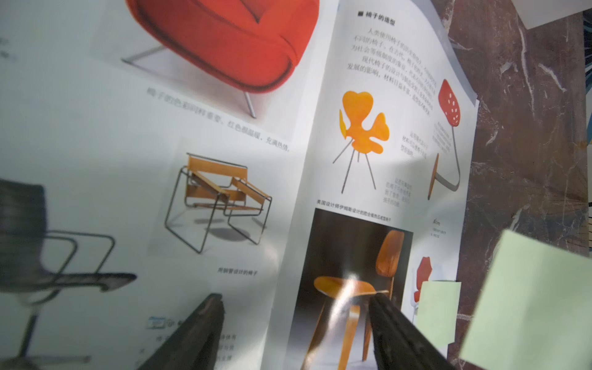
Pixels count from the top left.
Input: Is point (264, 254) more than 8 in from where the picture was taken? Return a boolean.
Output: False
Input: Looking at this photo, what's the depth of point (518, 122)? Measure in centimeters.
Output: 25.8 cm.
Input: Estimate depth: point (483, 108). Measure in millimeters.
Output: 218 mm.
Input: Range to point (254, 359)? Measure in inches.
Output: 4.2 in.
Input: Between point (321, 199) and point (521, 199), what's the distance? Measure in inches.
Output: 12.1 in.
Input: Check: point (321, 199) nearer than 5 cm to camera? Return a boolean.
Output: False
